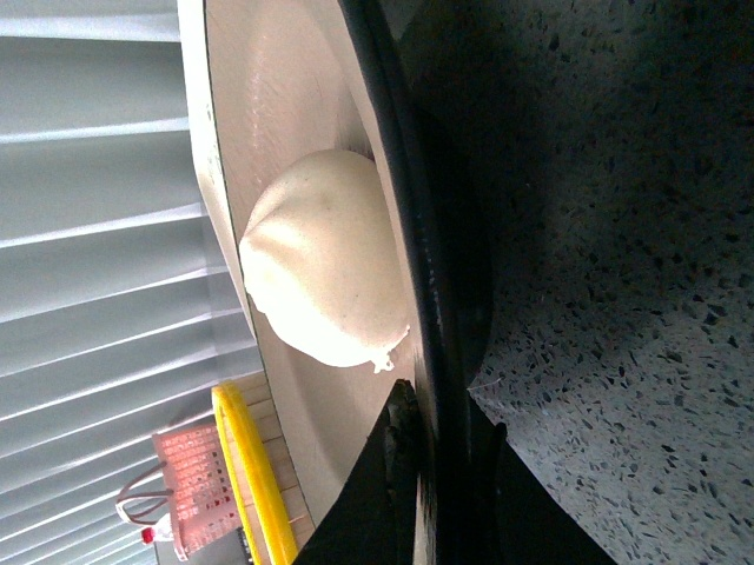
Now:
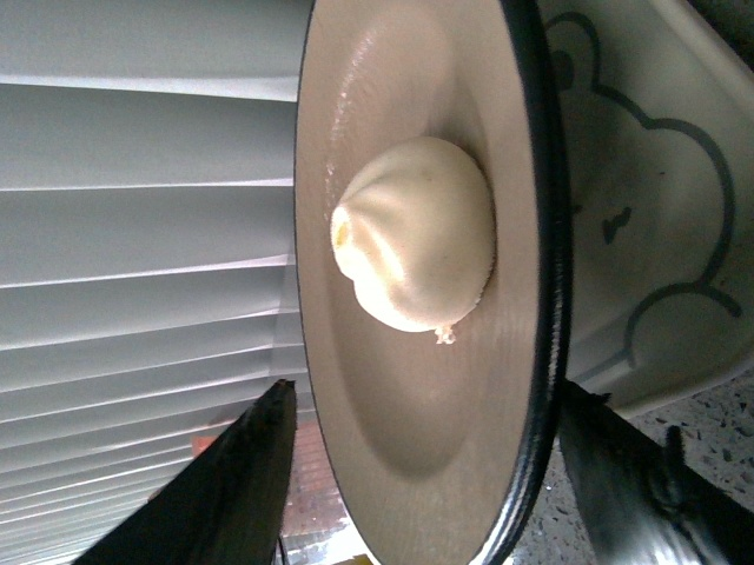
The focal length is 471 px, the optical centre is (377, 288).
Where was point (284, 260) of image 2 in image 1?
[197, 210]
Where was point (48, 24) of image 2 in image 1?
out of view
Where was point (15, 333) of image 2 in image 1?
out of view
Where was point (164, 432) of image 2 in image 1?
[122, 441]
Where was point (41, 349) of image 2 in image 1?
out of view
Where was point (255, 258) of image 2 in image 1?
[169, 208]
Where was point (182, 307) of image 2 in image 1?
[112, 274]
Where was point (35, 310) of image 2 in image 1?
out of view
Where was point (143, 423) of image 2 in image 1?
[97, 429]
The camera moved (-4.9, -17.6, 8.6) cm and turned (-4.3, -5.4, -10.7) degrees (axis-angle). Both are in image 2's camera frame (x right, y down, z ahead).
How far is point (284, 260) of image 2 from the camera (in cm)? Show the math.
Same point in image 1: (197, 210)
Lens distortion: small
With the camera's turn undone = (197, 210) rotated by (4.3, 5.4, 10.7) degrees = (264, 148)
Shift in y = 148 - 260 = -112 px
Pixels from centre = 148 - 288 = -140 px
Depth = (focal length * move down - pixels from centre * move ahead) / shift = (471 * (-17.6) - (-140) * 8.6) / (-112) = (-8289.6 - (-1204)) / (-112) = -7085.6 / (-112) = 63.3 cm
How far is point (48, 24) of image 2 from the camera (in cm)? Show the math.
Same point in image 1: out of view, so can't triangulate
Depth ~ 31.6 cm
